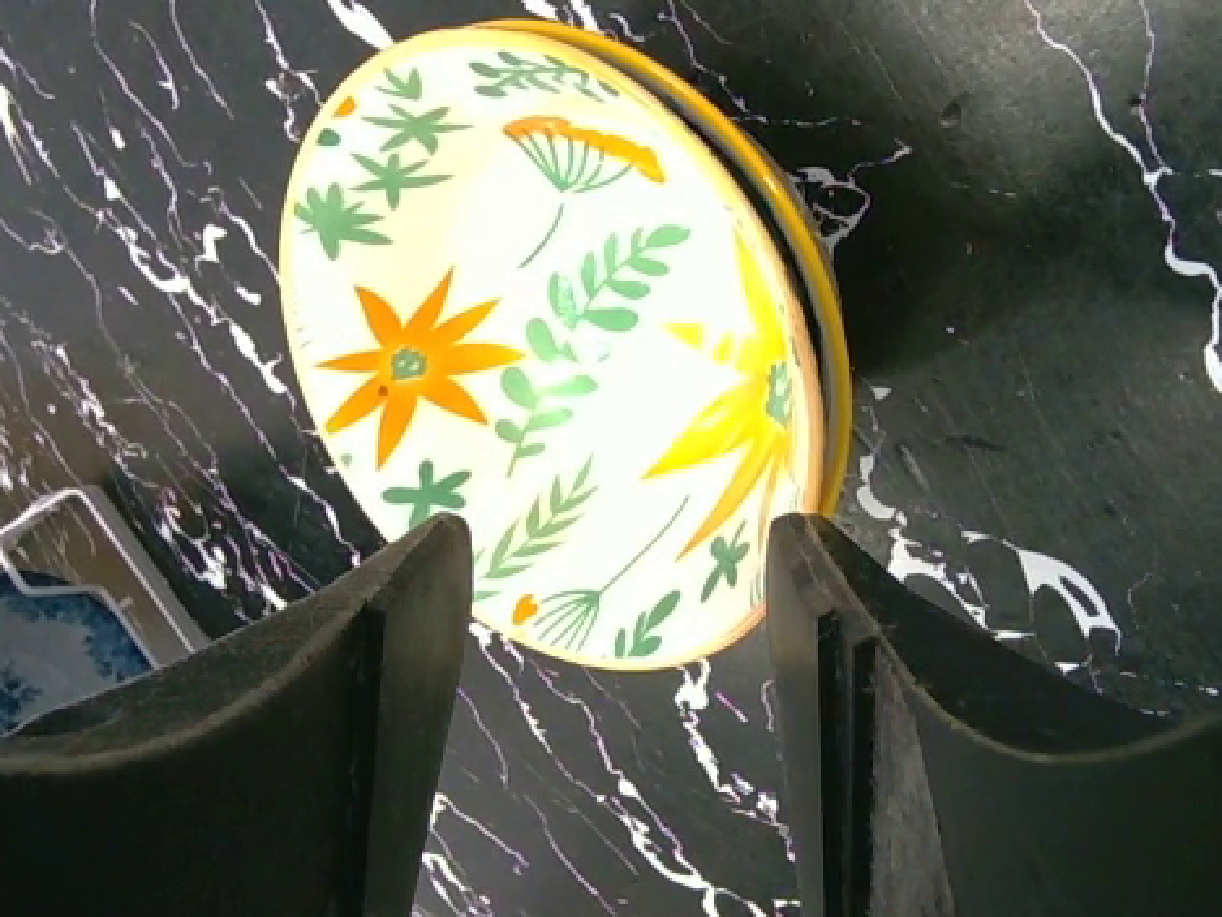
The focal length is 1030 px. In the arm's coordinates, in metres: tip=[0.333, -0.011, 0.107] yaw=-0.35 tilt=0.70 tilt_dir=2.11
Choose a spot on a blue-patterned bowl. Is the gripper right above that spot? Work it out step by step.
Blue-patterned bowl: pixel (14, 652)
Where the gripper would land: (866, 332)
Error right in the picture ~ -0.322 m
Error up in the picture ~ -0.189 m
Picture right, in the arm's axes = (cos(yaw), sin(yaw)) = (cos(-0.35), sin(-0.35)) = (0.939, -0.343)
Picture up, in the arm's axes = (-sin(yaw), cos(yaw)) = (0.343, 0.939)
Move = error right * picture right + error up * picture up = -0.322 * (0.939, -0.343) + (-0.189) * (0.343, 0.939) = (-0.367, -0.067) m
Goal = tip + move = (0.333, -0.011) + (-0.367, -0.067) = (-0.034, -0.078) m
Length of the move = sqrt((-0.367)**2 + (-0.067)**2) = 0.373 m
Lined up (within 0.02 m)? 0.373 >= 0.02, so no
